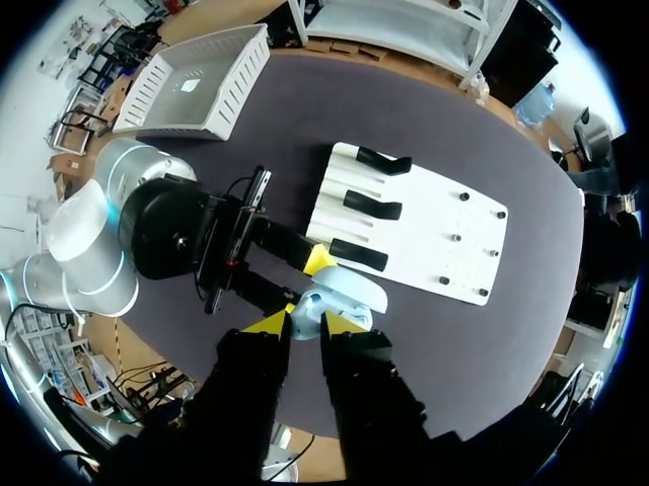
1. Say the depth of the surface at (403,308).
26.5 cm.
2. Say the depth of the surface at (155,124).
34.6 cm.
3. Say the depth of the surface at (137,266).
10.0 cm.
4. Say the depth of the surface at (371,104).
27.8 cm.
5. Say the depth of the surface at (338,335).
8.2 cm.
